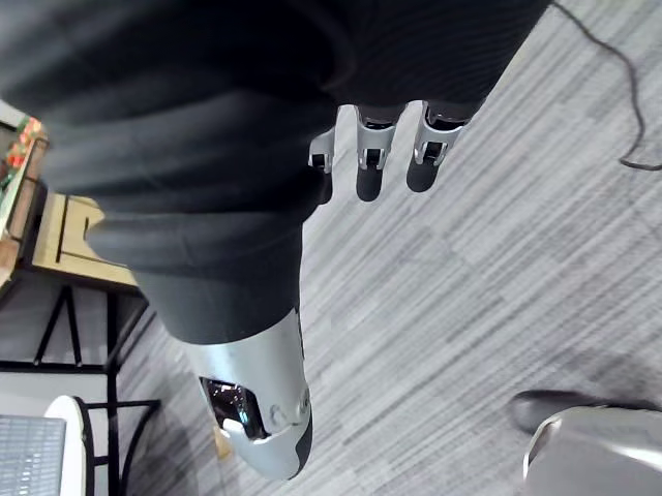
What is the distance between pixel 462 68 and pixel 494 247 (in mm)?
617

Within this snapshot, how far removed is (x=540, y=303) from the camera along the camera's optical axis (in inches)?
21.09

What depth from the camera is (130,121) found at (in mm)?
45

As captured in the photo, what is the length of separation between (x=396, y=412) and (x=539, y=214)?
47.3cm

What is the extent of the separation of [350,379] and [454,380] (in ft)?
0.79

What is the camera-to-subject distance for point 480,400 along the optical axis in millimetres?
553

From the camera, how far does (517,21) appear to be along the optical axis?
6.0 centimetres

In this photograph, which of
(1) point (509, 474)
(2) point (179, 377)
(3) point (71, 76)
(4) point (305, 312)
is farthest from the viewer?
(2) point (179, 377)

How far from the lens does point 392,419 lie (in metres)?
0.65

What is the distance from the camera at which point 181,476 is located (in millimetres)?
1071

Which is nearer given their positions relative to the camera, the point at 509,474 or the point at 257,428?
the point at 257,428

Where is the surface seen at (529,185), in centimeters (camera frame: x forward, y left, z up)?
(59.4, -39.3, 14.2)

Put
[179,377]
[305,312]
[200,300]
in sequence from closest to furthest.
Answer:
[200,300] < [305,312] < [179,377]

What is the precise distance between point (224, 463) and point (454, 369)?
29.93 inches

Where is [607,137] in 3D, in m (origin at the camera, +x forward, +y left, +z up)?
(0.533, -0.493, 0.211)

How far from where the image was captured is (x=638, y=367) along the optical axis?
439 mm

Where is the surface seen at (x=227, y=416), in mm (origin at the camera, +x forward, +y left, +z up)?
(84, 26, -42)

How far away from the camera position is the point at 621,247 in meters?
0.49

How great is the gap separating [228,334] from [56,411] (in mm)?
1309

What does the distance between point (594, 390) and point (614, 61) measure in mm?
577

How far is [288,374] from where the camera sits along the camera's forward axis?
0.08 m

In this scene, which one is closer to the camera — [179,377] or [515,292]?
[515,292]

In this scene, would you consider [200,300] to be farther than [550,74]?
No
